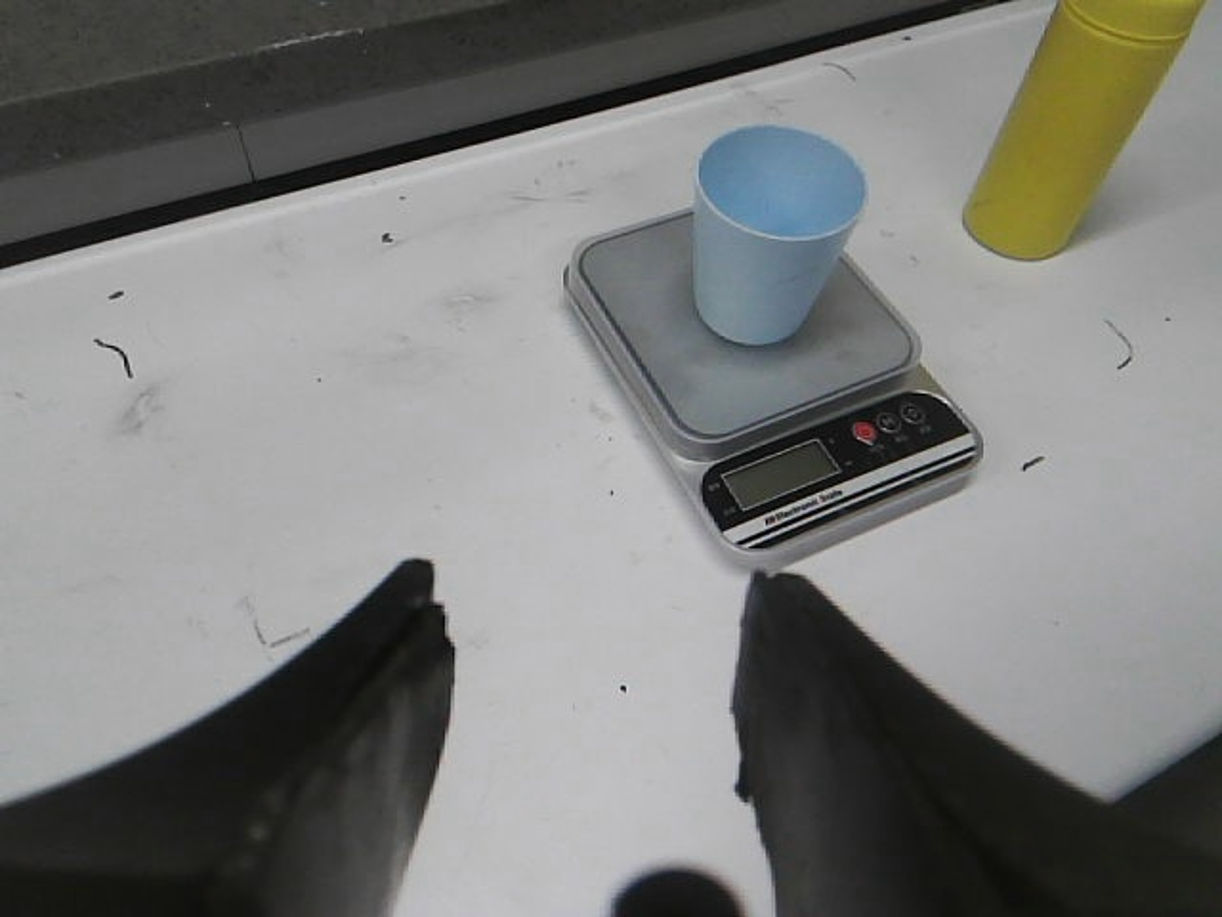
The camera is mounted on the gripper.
Of the two ends of the x-interval covering the bottle @ (1104, 52) and the cup, which, right or left, is set by the cup?
(1) left
(2) right
Answer: 1
If the bottle @ (1104, 52) gets towed away from the middle of the image, which side goes first, left or right?
(1) left
(2) right
Answer: 2
